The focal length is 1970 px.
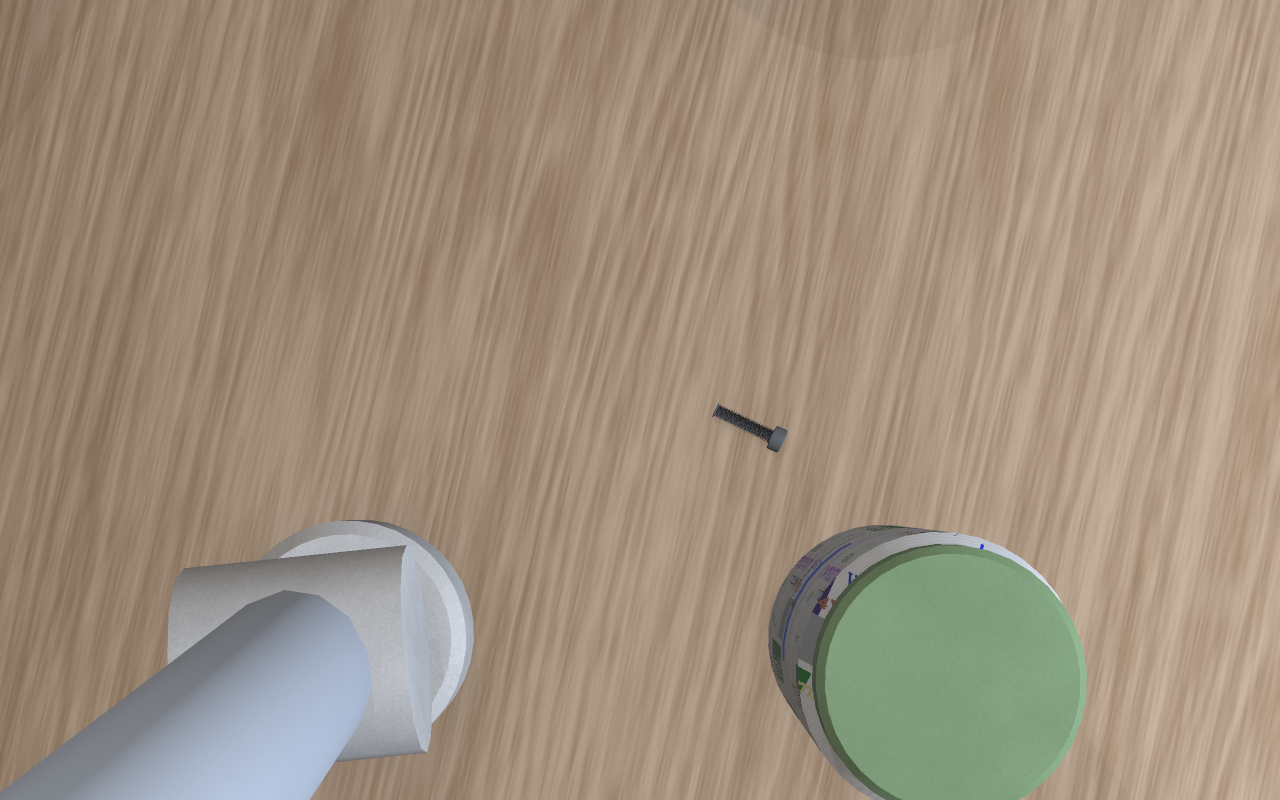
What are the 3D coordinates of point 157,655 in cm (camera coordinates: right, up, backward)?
(-15.0, -8.0, -61.5)

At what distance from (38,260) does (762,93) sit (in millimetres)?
234

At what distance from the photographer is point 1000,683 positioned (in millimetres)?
469

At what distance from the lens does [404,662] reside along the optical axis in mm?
486

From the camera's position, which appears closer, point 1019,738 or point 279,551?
point 1019,738

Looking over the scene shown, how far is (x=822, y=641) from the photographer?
0.472 meters

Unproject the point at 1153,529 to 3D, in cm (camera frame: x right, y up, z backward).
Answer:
(16.0, -4.0, -61.6)

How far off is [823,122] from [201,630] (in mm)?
258

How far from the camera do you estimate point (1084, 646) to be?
61.4cm

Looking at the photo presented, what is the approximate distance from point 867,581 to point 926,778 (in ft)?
0.159

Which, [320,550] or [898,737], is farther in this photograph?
[320,550]

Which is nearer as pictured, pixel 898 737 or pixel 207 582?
pixel 898 737

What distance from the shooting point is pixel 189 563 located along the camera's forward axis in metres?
0.616

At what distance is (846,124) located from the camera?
0.622 metres

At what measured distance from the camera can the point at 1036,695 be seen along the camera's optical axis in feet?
1.540

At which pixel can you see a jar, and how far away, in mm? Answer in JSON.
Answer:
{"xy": [928, 664], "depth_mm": 470}

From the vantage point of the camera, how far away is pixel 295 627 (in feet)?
1.469

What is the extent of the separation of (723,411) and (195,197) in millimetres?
179
